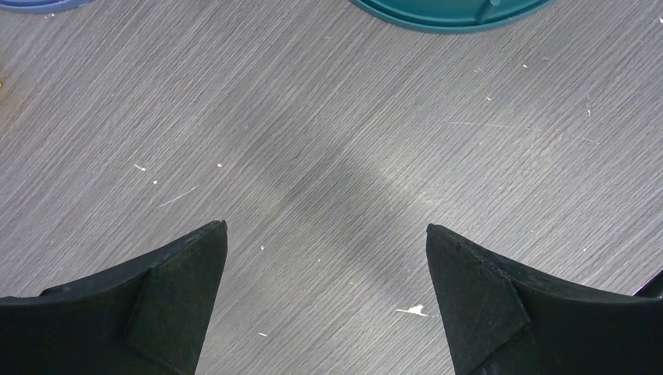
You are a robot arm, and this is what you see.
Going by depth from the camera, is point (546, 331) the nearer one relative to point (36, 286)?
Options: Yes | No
Yes
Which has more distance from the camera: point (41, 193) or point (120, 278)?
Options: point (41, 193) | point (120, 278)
point (41, 193)
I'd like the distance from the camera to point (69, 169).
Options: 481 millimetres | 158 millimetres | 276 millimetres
276 millimetres
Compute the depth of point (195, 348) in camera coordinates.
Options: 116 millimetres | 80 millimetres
116 millimetres
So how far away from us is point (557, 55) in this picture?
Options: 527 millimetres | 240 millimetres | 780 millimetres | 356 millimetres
240 millimetres
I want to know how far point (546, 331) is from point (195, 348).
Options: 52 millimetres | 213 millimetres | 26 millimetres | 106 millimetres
106 millimetres
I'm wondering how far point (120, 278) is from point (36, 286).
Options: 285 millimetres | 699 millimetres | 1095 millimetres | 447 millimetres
285 millimetres
